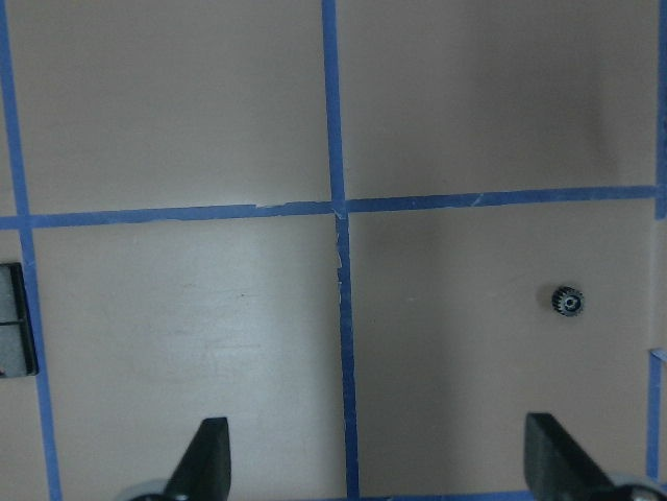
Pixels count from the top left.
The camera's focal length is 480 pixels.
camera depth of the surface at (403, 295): 14.7 inches
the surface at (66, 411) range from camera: 15.2 inches
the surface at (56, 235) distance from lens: 14.5 inches
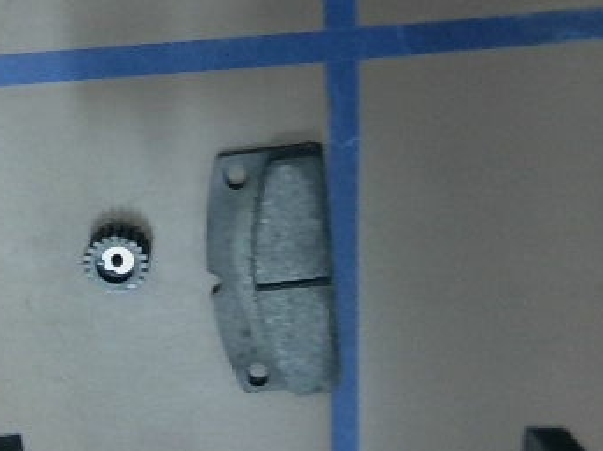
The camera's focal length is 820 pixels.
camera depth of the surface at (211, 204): 10.4 inches
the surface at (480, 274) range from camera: 11.3 inches
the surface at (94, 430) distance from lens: 11.7 inches
